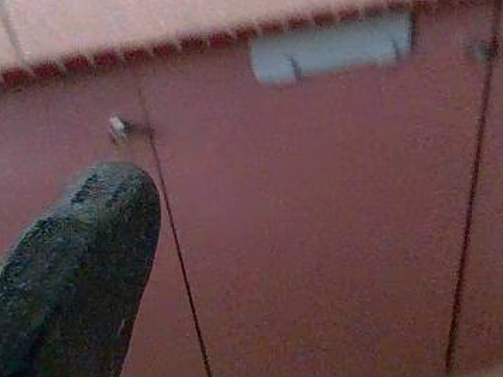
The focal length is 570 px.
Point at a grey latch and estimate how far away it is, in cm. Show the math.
Pixel: (332, 47)
Opposite edges: (250, 64), (412, 33)
Span in the image = sqrt((412 - 250)^2 + (64 - 33)^2) = 165 px
True span ≈ 14.4 cm
Distance = focal length * true span / span in the image = 570 * 14.4 / 165 = 49.7 cm
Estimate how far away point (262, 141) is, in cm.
52.5
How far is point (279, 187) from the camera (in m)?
0.561
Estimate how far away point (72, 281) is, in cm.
6.6
